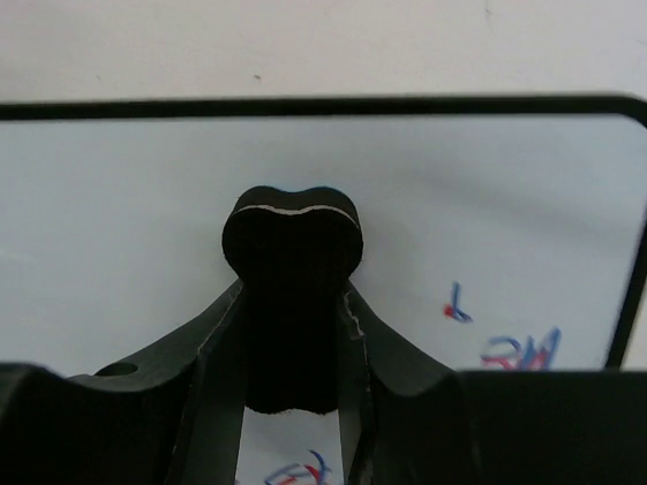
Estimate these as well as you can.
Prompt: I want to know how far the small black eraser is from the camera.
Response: around 13.2 centimetres

